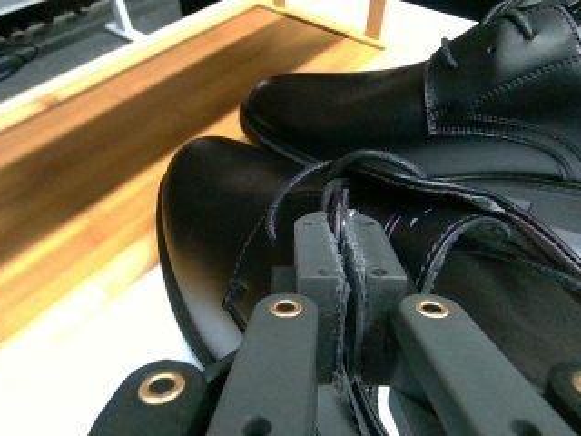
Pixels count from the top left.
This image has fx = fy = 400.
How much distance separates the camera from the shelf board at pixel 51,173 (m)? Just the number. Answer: 0.313
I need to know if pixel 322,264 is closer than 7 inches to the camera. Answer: Yes.
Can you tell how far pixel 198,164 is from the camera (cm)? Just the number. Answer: 22.1
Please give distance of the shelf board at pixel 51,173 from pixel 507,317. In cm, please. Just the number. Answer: 32.9
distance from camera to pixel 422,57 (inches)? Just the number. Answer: 16.7
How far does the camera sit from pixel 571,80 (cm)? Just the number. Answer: 16.5
